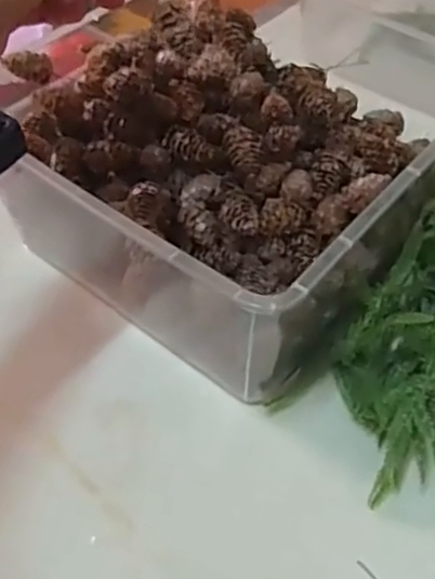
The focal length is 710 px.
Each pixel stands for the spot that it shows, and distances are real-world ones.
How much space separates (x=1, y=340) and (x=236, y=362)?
0.18 meters

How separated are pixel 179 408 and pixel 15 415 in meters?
0.11

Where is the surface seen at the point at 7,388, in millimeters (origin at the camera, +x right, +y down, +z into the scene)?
(-146, 67, 501)

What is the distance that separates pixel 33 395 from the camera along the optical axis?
0.50m

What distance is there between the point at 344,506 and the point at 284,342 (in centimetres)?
10.8

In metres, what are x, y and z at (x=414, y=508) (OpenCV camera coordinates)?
(0.122, 0.135, 0.445)

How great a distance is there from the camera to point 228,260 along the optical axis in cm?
49.1

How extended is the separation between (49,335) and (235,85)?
23.0 centimetres

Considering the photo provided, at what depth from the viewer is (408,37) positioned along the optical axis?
765 mm

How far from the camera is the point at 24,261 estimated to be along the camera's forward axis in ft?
1.88

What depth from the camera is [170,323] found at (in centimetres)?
48.9

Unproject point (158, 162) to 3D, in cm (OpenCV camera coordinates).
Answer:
(-4.2, -9.1, 50.0)

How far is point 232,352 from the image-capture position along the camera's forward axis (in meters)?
0.45

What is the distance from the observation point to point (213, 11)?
53.5 centimetres

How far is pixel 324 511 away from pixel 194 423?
102 mm

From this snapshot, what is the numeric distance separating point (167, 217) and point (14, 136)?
151 mm

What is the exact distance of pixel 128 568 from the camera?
425 millimetres

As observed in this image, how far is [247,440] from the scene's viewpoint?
0.48m

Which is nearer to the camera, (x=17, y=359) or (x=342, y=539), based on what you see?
(x=342, y=539)
